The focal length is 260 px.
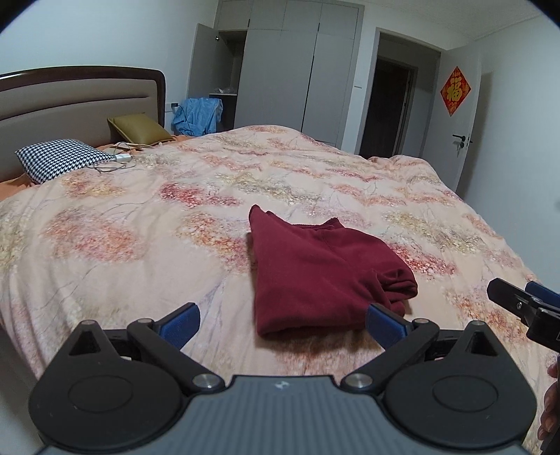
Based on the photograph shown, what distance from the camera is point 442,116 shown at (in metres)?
2.198

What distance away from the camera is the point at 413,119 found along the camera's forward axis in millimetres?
3504

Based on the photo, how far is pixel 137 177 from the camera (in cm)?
70.3

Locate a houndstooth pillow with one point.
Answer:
[59, 161]

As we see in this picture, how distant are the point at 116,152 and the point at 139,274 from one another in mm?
1235

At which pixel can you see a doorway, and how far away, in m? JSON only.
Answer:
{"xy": [388, 112], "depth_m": 3.810}

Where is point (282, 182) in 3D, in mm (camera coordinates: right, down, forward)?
(-5, -196, 832)

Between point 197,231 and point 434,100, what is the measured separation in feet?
10.312

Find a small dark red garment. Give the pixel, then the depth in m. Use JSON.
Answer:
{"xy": [315, 269], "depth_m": 0.365}

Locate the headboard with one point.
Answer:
(70,97)

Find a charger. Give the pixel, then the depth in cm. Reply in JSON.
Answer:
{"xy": [119, 159], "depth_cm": 79.0}

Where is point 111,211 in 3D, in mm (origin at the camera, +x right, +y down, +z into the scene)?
(-387, -71, 489)

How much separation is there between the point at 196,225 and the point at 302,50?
114.23 inches

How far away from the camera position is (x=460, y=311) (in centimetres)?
38.1

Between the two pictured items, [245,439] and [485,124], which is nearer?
[245,439]

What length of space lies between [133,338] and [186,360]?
27mm

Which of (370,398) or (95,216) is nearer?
(370,398)

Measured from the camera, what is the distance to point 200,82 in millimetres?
2605

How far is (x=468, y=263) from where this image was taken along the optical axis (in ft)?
1.771

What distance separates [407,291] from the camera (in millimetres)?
369

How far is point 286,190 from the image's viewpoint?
2.536 ft

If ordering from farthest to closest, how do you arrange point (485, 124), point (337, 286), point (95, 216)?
point (485, 124) → point (95, 216) → point (337, 286)

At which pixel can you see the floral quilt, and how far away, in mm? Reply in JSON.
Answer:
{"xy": [139, 224], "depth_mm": 479}
